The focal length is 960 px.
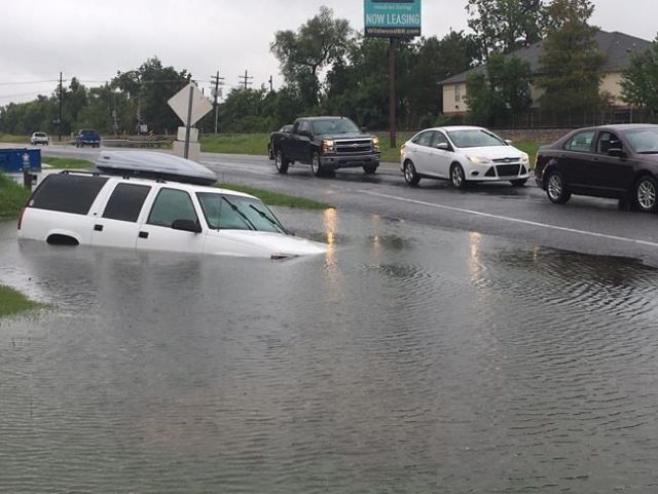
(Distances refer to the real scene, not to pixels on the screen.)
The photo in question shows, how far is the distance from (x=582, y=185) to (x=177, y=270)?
10.3 meters

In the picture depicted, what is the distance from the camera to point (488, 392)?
19.7ft

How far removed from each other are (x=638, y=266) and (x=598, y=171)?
7111 mm

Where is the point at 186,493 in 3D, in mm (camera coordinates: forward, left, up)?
(4395, 649, -1124)

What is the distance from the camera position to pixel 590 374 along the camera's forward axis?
6.45 meters

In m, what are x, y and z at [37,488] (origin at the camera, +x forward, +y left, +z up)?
(4.48, 1.36, -1.12)

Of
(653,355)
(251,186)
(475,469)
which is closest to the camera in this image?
(475,469)

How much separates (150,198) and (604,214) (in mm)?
8751

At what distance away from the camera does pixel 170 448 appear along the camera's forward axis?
5.00 m

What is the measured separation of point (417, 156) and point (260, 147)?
113 feet

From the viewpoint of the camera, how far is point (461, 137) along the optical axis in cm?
2438

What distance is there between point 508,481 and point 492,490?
0.48ft

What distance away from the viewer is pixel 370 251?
13.3 meters

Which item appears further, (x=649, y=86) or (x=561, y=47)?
(x=561, y=47)

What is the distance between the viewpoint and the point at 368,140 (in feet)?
97.3

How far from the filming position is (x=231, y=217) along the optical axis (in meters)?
12.6

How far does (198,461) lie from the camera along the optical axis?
190 inches

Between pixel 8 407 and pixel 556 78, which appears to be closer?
pixel 8 407

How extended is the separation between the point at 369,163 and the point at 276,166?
600 centimetres

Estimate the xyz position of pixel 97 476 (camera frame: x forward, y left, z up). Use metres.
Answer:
(4.62, 1.11, -1.10)

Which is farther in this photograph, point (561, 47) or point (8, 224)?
point (561, 47)

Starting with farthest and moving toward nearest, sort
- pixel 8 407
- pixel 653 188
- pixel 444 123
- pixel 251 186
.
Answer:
pixel 444 123 > pixel 251 186 > pixel 653 188 > pixel 8 407

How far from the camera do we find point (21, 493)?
4426 mm
